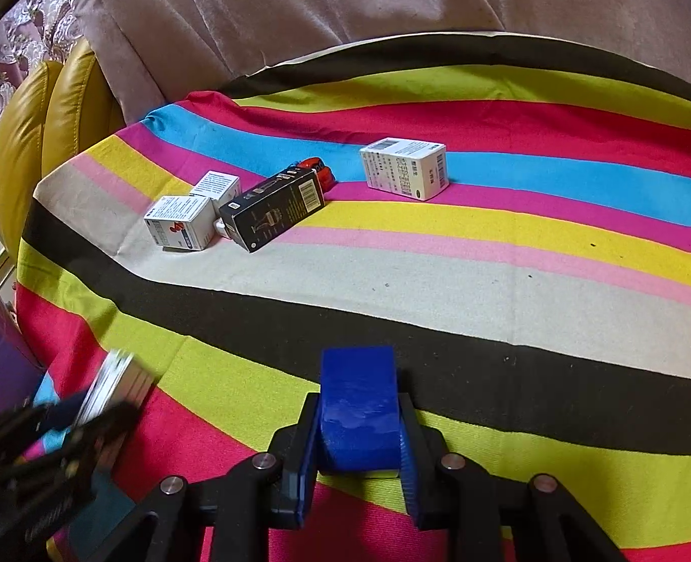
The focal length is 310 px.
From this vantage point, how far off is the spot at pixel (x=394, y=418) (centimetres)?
9.2 cm.

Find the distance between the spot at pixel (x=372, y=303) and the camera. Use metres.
0.162 m.

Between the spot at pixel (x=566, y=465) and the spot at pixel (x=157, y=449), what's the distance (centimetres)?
18.7 cm.

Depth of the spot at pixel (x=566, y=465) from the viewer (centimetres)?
7.7 cm.

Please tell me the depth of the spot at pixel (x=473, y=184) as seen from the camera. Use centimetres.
23.4 cm.

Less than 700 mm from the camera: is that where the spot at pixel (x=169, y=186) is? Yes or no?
Yes.

